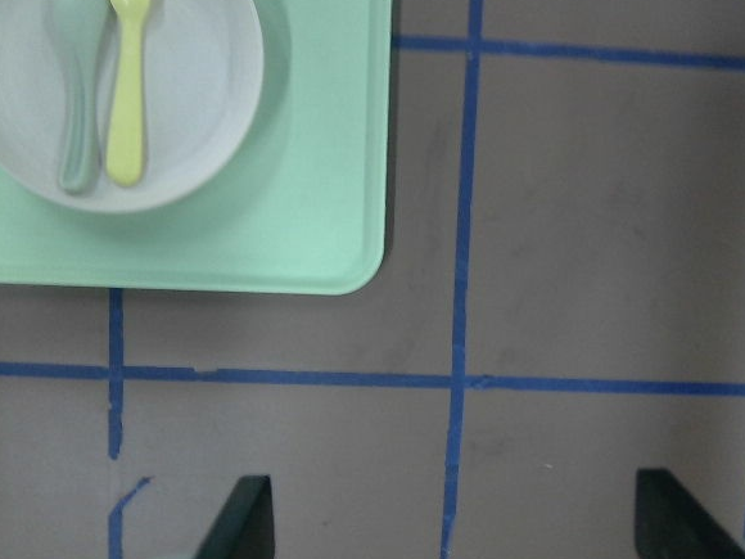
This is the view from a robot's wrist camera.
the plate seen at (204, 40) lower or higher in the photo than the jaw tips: higher
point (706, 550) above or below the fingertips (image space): below
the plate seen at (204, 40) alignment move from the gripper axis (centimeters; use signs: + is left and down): (14.9, -18.6)
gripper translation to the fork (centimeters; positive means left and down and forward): (19.0, -20.4, 24.8)
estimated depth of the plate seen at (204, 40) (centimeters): 40.0
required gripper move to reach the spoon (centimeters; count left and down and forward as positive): (22.5, -20.5, 24.2)
